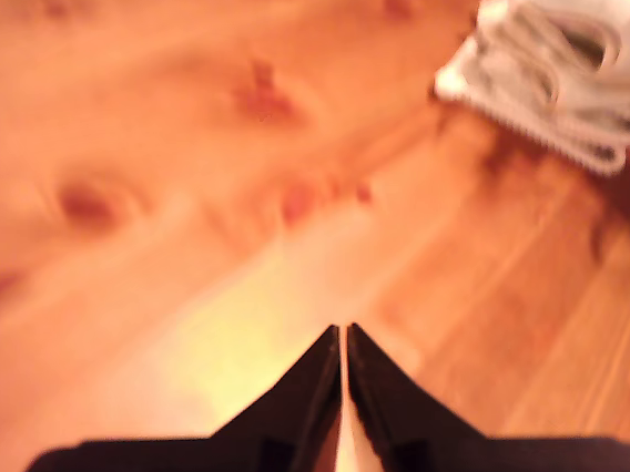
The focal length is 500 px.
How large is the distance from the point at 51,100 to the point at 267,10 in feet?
0.666

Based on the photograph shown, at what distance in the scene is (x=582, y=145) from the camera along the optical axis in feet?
1.329

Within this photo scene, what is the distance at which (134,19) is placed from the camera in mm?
373

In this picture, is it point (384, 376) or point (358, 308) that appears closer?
point (384, 376)

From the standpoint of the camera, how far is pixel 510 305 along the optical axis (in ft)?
1.023

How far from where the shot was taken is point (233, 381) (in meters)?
0.239

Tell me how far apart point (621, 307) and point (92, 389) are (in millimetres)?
325

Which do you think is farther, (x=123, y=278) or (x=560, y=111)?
(x=560, y=111)

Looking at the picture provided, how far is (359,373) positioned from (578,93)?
35.7cm

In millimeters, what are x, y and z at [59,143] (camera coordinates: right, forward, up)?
(-145, 292, 53)

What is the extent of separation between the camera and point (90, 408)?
0.218m

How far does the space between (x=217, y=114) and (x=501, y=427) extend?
0.257 m

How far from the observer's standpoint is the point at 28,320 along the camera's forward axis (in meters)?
0.232

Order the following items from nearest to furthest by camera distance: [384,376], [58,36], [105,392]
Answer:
1. [384,376]
2. [105,392]
3. [58,36]

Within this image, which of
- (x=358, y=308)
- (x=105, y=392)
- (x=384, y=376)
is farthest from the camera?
(x=358, y=308)

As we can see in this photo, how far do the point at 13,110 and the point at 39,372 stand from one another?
16.2 cm

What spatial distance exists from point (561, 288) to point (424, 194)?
0.111 m

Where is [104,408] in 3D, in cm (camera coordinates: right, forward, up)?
(-9.0, 21.9, -7.4)

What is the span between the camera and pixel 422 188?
1.163 ft

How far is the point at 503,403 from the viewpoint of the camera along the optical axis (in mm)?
269

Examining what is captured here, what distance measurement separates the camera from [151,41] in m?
0.364

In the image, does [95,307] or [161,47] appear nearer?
[95,307]

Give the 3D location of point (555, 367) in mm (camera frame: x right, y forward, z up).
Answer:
(141, 292, -77)
